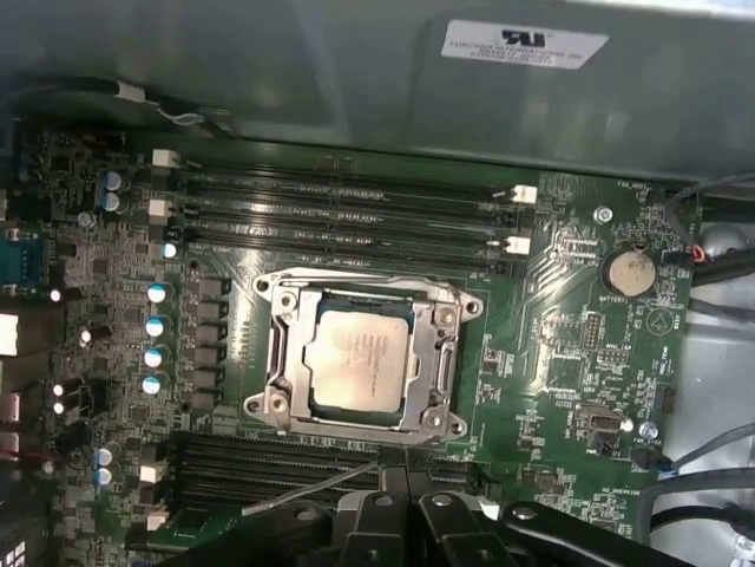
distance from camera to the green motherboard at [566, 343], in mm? 212mm
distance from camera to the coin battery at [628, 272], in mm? 203mm
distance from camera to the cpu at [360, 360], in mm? 206mm
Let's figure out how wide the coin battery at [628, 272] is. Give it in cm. 2.3cm
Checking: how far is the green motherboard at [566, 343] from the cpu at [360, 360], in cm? 9.4cm
